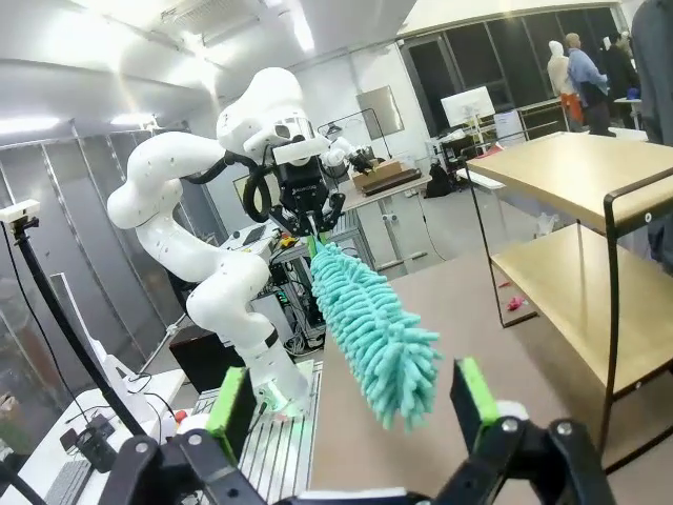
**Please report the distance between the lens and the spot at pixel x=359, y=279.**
I'd estimate 43 cm.

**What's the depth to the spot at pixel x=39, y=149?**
It's roughly 267 cm from the lens.

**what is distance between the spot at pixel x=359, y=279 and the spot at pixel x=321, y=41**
About 511 cm apart.

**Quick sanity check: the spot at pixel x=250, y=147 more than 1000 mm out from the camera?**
No

